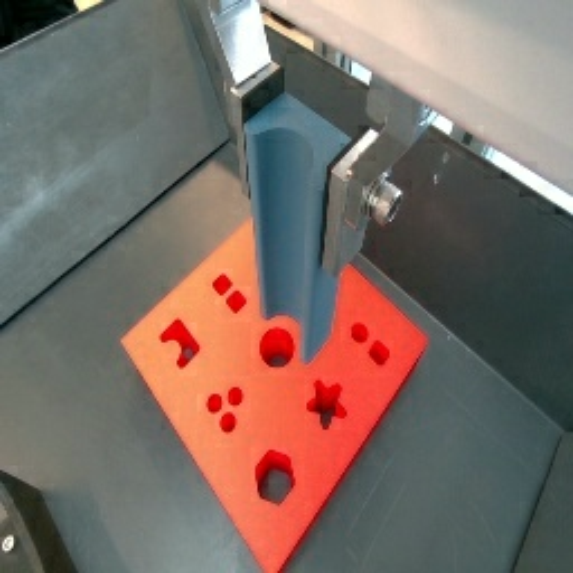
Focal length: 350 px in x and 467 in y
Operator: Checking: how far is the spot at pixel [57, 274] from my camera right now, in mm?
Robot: Approximately 449 millimetres
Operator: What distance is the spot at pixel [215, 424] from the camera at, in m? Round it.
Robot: Approximately 0.32 metres
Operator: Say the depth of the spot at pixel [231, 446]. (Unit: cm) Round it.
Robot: Approximately 31 centimetres
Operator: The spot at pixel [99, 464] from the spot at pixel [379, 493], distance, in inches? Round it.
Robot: Approximately 11 inches
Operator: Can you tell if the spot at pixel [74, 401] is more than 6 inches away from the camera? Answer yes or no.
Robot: Yes
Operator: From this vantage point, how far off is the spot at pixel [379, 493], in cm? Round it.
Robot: Approximately 34 centimetres
